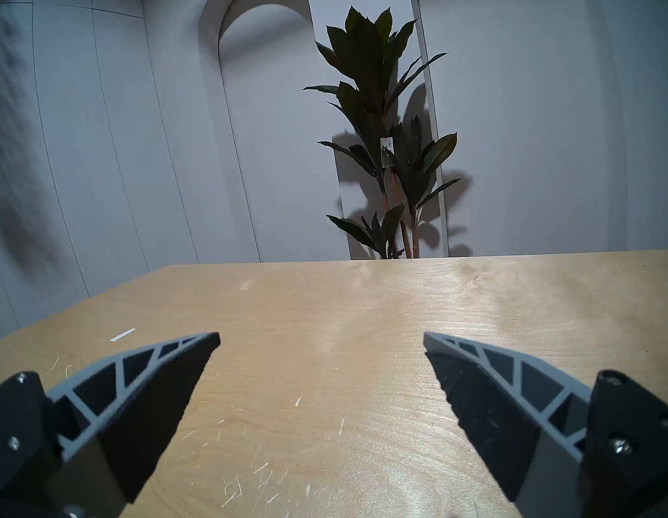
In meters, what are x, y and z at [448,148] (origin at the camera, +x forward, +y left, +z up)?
(1.302, -0.491, 0.469)

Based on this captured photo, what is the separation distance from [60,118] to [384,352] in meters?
2.021

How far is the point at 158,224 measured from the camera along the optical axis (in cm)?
198.3

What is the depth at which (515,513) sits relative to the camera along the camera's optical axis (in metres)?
0.149

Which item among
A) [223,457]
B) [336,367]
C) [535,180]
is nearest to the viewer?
[223,457]

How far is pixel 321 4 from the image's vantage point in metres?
1.371

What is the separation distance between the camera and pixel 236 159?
81.27 inches

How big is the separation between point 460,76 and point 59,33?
217.1 cm

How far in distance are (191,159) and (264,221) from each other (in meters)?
0.644

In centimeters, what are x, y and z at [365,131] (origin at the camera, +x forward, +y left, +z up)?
(125.9, -13.3, 52.3)

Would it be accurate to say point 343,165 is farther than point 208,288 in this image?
Yes

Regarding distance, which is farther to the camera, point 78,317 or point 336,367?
point 78,317

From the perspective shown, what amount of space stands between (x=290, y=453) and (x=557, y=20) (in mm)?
1846

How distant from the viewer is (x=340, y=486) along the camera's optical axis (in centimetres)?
19.2

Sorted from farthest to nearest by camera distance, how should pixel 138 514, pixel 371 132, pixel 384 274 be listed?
pixel 371 132, pixel 384 274, pixel 138 514

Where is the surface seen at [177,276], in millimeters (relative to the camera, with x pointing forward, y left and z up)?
(786, 408, -47)

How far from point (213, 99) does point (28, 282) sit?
4.871 feet

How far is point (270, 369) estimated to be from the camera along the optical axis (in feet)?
1.106

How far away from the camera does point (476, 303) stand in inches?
15.62

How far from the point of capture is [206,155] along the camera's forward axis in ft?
6.409

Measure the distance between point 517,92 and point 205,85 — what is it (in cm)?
175.1

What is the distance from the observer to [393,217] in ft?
4.045

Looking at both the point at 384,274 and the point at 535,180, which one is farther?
the point at 535,180
